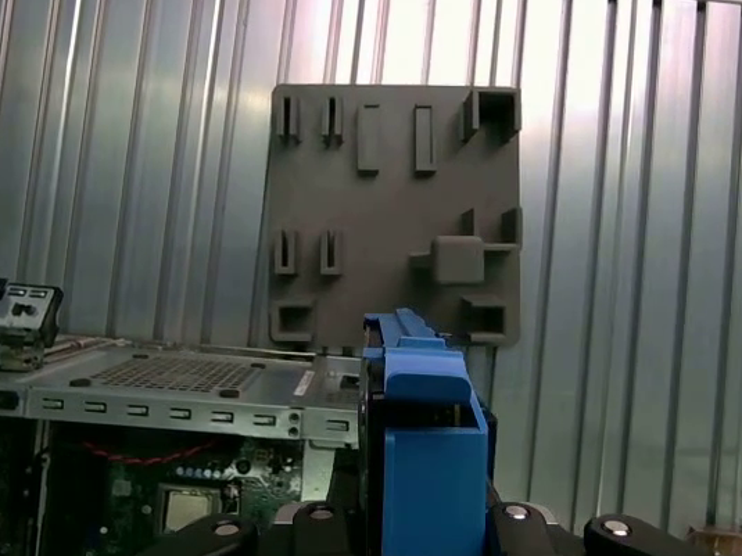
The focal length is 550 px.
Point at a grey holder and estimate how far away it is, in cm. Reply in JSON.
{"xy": [391, 211], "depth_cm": 45.5}
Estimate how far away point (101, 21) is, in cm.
46.6
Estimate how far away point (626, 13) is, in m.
0.477
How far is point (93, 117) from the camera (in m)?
0.461
